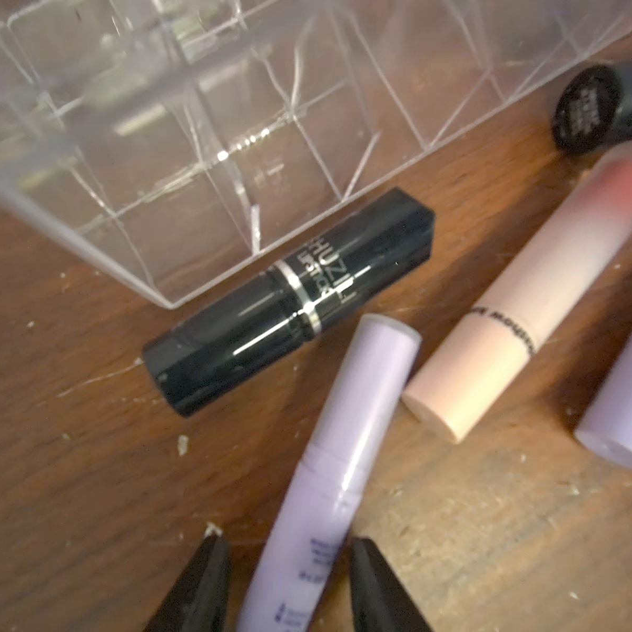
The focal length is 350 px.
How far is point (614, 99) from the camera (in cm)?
9.7
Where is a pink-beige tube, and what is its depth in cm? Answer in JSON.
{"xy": [517, 312], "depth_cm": 9.1}
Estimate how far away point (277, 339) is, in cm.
8.8
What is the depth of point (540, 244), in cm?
9.9
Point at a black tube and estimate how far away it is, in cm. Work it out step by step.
Pixel: (314, 288)
Edges: (158, 386), (432, 212)
Size in the image = sqrt((432 - 158)^2 + (386 - 212)^2) = 325 px
True size: about 7.9 cm
Depth = focal length * true size / size in the image = 350 * 7.9 / 325 = 8.5 cm
